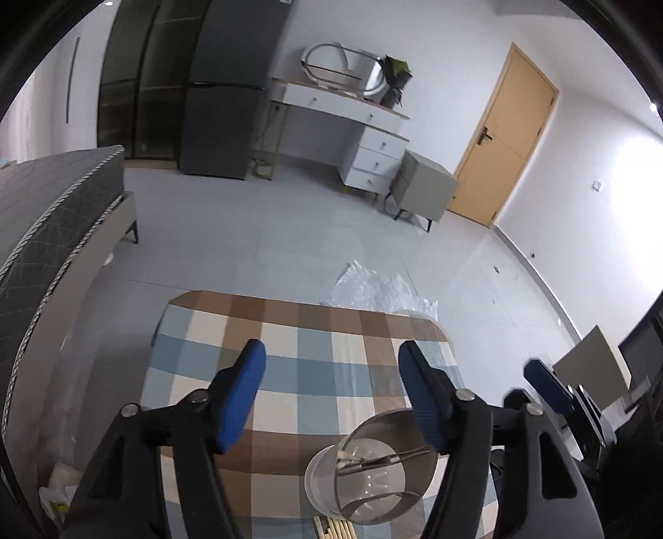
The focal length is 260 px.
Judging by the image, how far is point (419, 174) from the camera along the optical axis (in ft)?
4.985

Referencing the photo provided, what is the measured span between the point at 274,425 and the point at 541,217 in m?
3.087

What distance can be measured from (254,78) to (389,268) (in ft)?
4.382

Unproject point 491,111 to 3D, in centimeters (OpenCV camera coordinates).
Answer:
(156.3, -166.3, 169.0)

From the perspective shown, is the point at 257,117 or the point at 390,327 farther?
the point at 257,117

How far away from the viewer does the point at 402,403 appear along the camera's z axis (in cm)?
39.8

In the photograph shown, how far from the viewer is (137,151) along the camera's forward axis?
126.3 centimetres

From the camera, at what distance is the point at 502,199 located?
2450 millimetres

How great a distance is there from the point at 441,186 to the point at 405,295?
0.958 meters

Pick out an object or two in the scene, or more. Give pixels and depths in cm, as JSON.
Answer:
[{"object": "translucent grey utensil holder", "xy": [373, 473], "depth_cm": 21.8}, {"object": "checked tablecloth", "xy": [289, 331], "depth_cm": 44.1}]

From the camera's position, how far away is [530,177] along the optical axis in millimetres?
2130

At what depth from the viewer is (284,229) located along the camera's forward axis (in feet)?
4.241

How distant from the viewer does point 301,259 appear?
1.160m

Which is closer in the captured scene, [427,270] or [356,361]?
[356,361]

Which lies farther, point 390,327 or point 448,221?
point 448,221

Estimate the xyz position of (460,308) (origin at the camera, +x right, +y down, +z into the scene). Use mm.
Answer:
(711, 142, 1268)

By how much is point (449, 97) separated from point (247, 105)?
1.695 meters

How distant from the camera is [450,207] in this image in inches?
97.89
